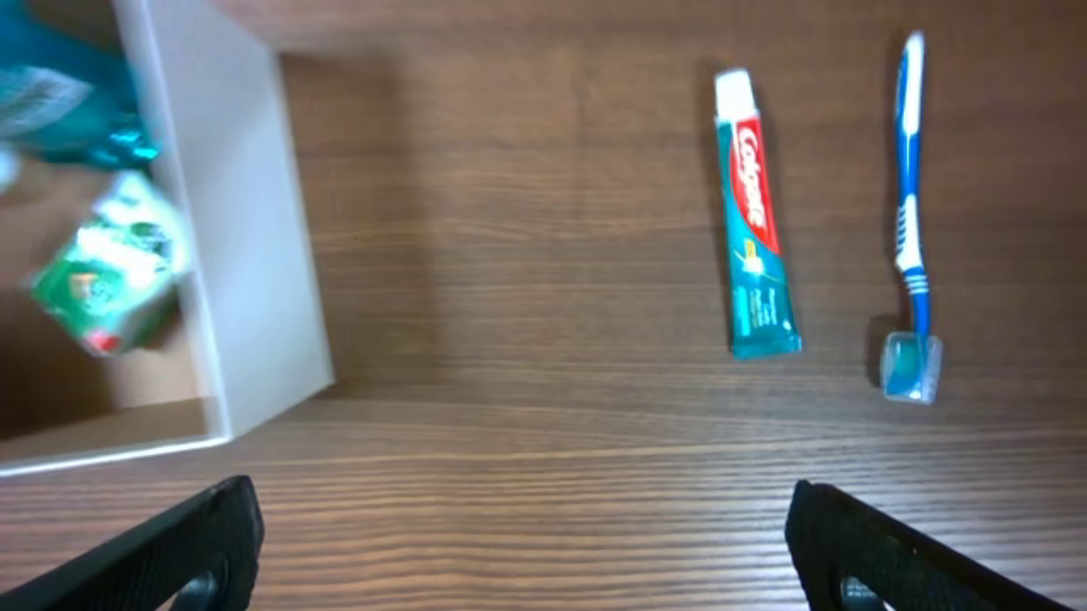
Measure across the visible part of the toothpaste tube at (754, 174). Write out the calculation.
True size ≈ 14.3 cm
Endpoints: (747, 76), (767, 355)
Size in the image = √((767 − 747)² + (355 − 76)²) = 280 px
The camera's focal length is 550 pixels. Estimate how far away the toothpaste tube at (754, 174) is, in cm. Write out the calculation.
Depth = focal length × true size ÷ size in the image = 550 × 14.3 ÷ 280 = 28.1 cm
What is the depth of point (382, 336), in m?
0.306
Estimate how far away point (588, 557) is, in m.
0.314
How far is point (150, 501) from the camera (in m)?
0.319
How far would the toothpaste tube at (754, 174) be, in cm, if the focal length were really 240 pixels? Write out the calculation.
Depth = focal length × true size ÷ size in the image = 240 × 14.3 ÷ 280 = 12.3 cm
